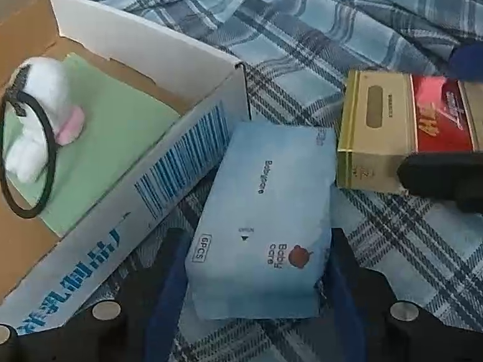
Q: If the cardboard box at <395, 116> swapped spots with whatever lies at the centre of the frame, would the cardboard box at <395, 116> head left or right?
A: left
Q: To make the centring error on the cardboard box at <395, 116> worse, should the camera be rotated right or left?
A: left
